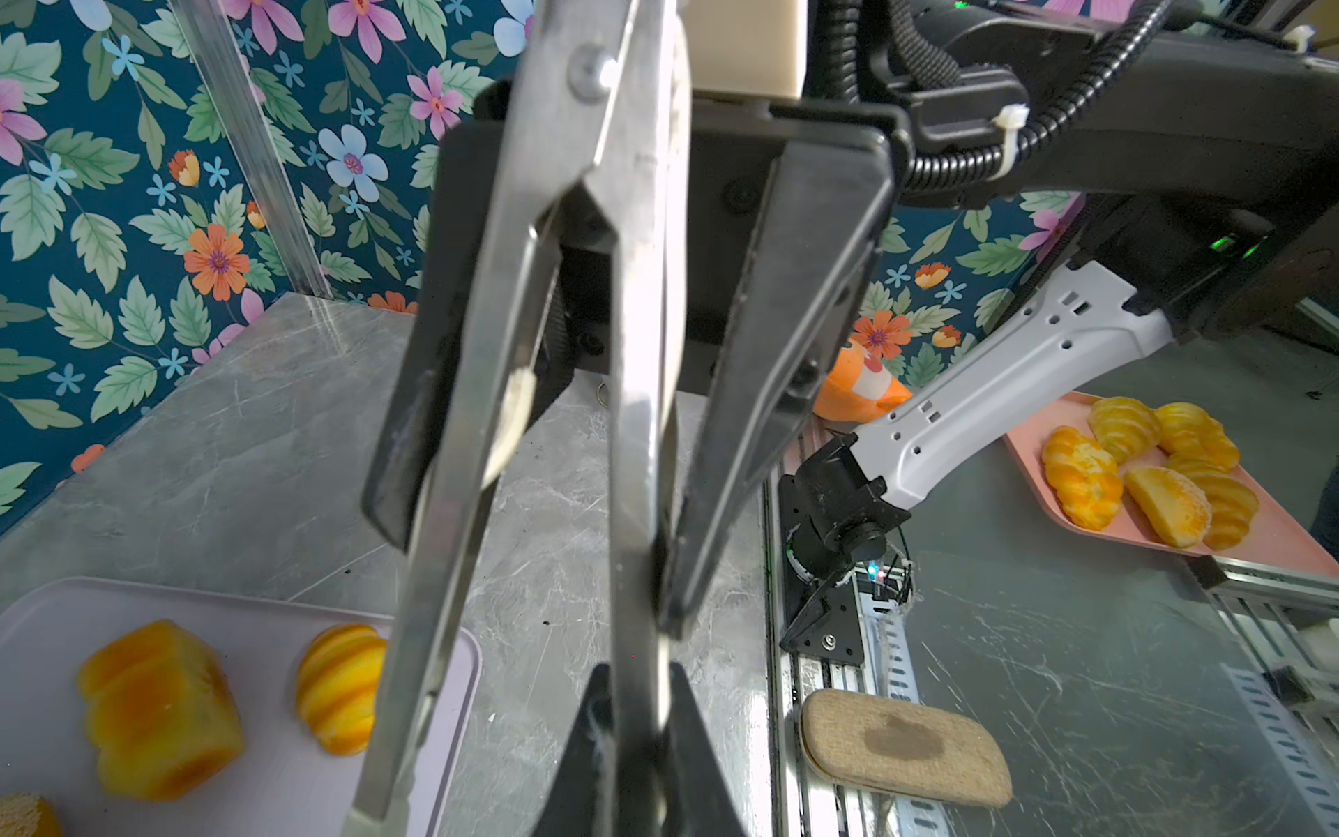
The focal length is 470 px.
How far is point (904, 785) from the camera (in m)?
0.354
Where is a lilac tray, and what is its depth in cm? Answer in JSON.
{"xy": [286, 789], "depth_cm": 33.4}
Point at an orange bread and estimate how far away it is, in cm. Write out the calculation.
Pixel: (160, 719)
Edge pixels: (131, 633), (184, 793)
Size in pixels = sqrt((184 - 131)**2 + (793 - 633)**2) = 169 px
True size ~ 10.9 cm
Distance from the camera = focal length * true size / size in pixels = 470 * 10.9 / 169 = 30.3 cm
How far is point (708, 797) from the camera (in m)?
0.062
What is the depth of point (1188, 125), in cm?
19.4
